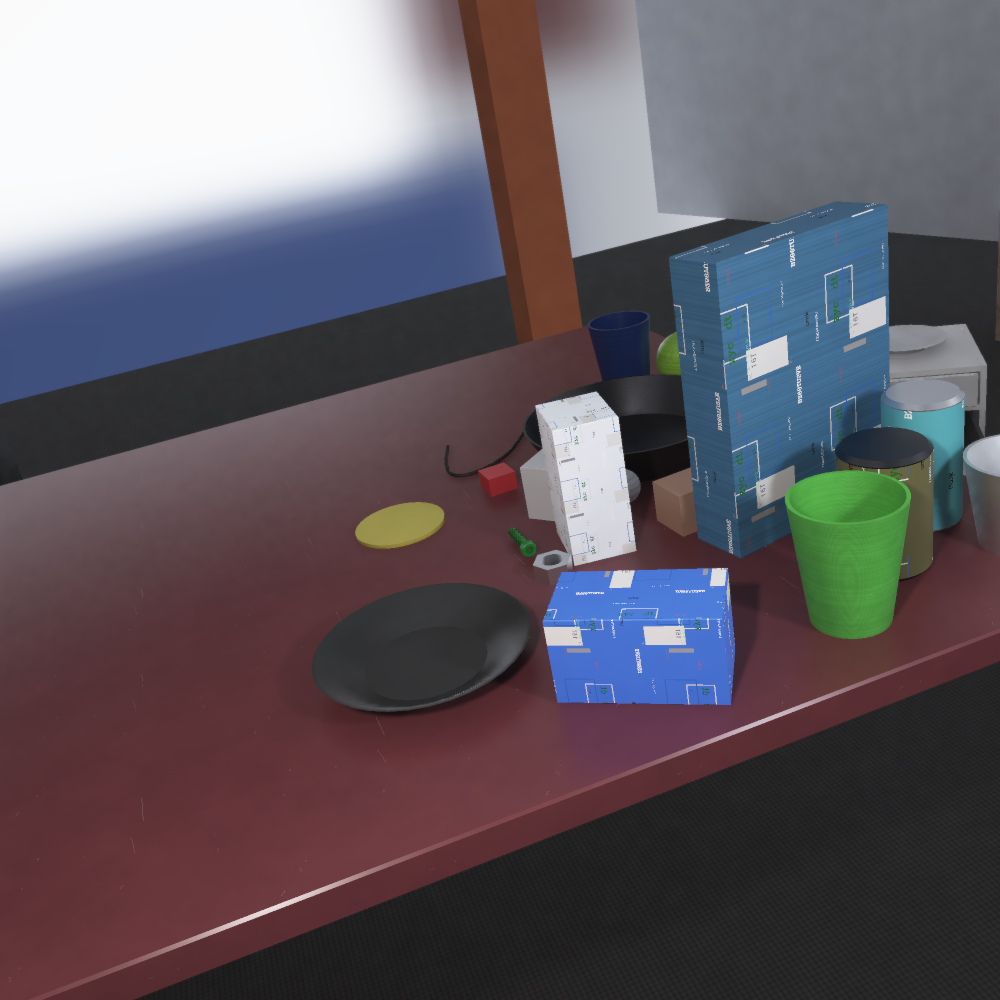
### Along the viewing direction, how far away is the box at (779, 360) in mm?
847 mm

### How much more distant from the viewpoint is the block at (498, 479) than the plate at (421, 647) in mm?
252 mm

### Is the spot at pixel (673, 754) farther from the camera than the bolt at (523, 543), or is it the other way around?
The bolt at (523, 543)

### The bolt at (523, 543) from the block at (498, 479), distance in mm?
155 mm

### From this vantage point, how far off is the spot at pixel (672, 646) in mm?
705 mm

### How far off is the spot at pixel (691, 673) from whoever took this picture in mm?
711 mm

